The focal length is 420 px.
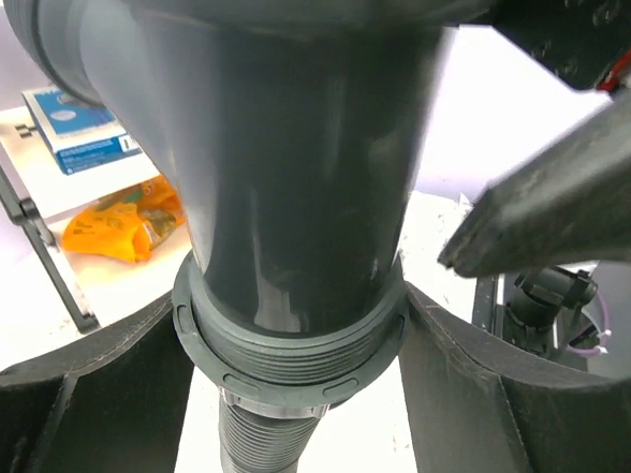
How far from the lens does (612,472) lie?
0.04 m

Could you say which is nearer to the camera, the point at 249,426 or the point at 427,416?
the point at 427,416

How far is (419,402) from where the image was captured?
4.37 inches

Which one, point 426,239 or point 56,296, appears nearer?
point 56,296

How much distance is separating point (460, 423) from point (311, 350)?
0.04 meters

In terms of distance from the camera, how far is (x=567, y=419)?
0.05m

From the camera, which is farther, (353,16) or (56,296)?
(56,296)

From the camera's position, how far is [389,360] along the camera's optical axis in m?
0.11

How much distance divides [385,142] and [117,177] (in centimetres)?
49.0

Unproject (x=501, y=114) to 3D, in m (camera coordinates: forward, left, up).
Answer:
(0.761, -0.339, 0.223)

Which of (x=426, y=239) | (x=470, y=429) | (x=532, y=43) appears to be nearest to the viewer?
(x=470, y=429)

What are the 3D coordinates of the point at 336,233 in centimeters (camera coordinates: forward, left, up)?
(7.7, -0.4, 0.1)

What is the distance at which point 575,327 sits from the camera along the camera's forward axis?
2.044ft

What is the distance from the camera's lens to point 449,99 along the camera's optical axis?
77.5 centimetres

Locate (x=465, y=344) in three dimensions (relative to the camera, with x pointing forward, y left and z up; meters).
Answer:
(0.089, -0.032, -0.023)

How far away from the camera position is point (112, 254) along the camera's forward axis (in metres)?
0.64

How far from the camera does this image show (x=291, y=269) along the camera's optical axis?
82 millimetres

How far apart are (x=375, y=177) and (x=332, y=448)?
49.6 centimetres

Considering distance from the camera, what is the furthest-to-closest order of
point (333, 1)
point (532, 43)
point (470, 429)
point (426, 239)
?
1. point (426, 239)
2. point (532, 43)
3. point (470, 429)
4. point (333, 1)

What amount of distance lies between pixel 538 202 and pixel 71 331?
67.6 centimetres

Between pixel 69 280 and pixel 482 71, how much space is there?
764 millimetres

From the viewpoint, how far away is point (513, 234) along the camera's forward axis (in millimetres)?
50

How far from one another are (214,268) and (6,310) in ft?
2.27
